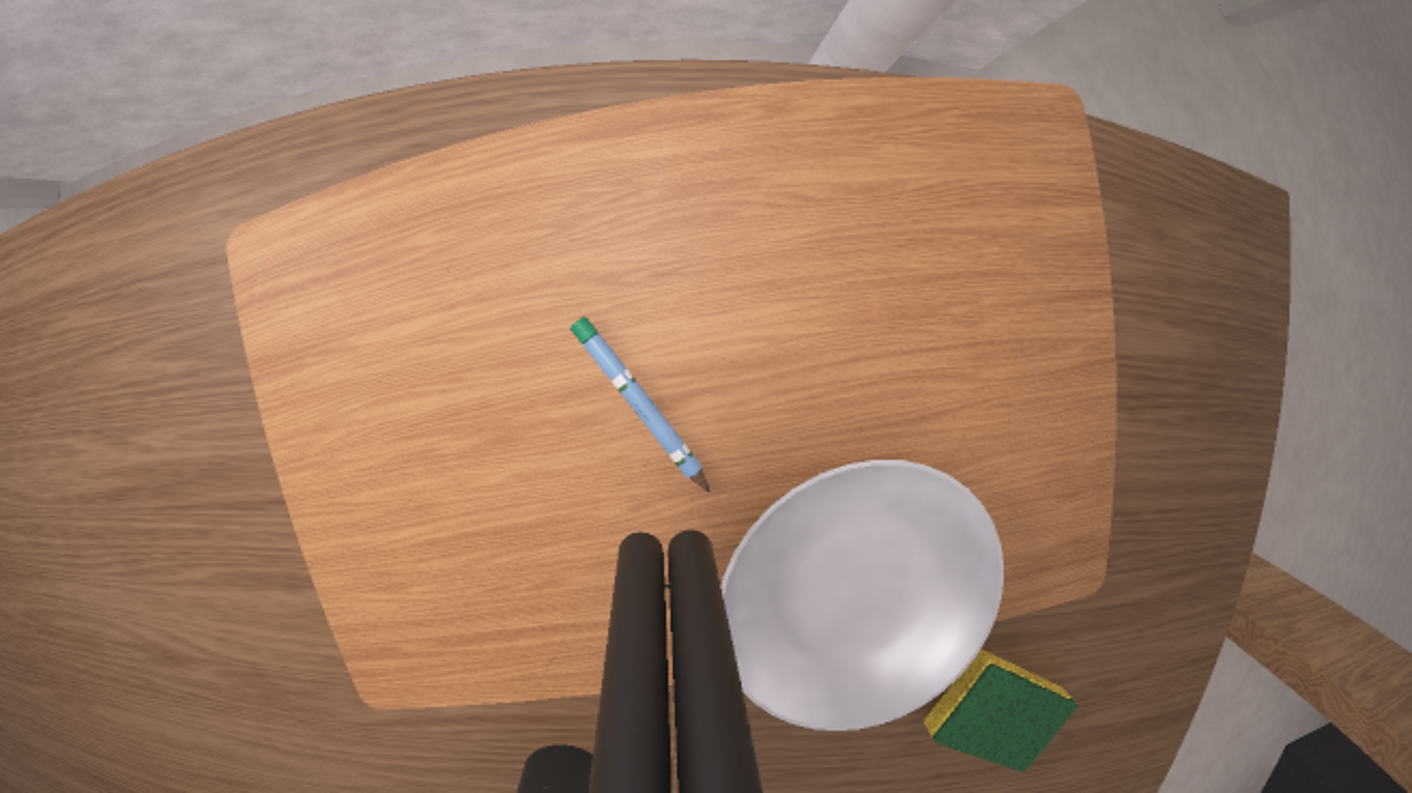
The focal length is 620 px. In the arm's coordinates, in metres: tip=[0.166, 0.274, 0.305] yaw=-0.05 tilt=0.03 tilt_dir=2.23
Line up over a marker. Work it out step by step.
Marker: at (639, 400)
Spot straight below the gripper: (665, 393)
Offset right in the picture ≈ -0.015 m
Offset up in the picture ≈ -0.002 m
Picture right, in the arm's axes = (cos(yaw), sin(yaw)) = (cos(-0.05), sin(-0.05)) = (0.999, -0.050)
Picture up, in the arm's axes = (-sin(yaw), cos(yaw)) = (0.050, 0.999)
Move = offset right × picture right + offset up × picture up = -0.015 × (0.999, -0.050) + (-0.002) × (0.050, 0.999) = (-0.015, -0.001) m
New position = tip + move = (0.166, 0.274) + (-0.015, -0.001) = (0.151, 0.273) m
Length of the move = √((-0.015)² + (-0.001)²) = 0.015 m
Lined up before moving (within 0.02 m)? 0.015 < 0.02, so yes
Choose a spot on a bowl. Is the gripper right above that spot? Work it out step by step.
Bowl: at (862, 594)
Spot straight below the gripper: (665, 393)
Offset right in the picture ≈ 0.126 m
Offset up in the picture ≈ -0.137 m
Picture right, in the arm's axes = (cos(yaw), sin(yaw)) = (cos(-0.05), sin(-0.05)) = (0.999, -0.050)
Picture up, in the arm's axes = (-sin(yaw), cos(yaw)) = (0.050, 0.999)
Move = offset right × picture right + offset up × picture up = 0.126 × (0.999, -0.050) + (-0.137) × (0.050, 0.999) = (0.119, -0.143) m
New position = tip + move = (0.166, 0.274) + (0.119, -0.143) = (0.285, 0.131) m
Length of the move = √(0.119² + (-0.143)²) = 0.186 m
Lined up (within 0.02 m)? 0.186 ≥ 0.02, so no
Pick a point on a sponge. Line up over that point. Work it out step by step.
Sponge: at (1000, 712)
Spot straight below the gripper: (665, 393)
Offset right in the picture ≈ 0.246 m
Offset up in the picture ≈ -0.238 m
Picture right, in the arm's axes = (cos(yaw), sin(yaw)) = (cos(-0.05), sin(-0.05)) = (0.999, -0.050)
Picture up, in the arm's axes = (-sin(yaw), cos(yaw)) = (0.050, 0.999)
Move = offset right × picture right + offset up × picture up = 0.246 × (0.999, -0.050) + (-0.238) × (0.050, 0.999) = (0.234, -0.250) m
New position = tip + move = (0.166, 0.274) + (0.234, -0.250) = (0.400, 0.024) m
Length of the move = √(0.234² + (-0.250)²) = 0.342 m
Lined up before moving (within 0.02 m)? 0.342 ≥ 0.02, so no
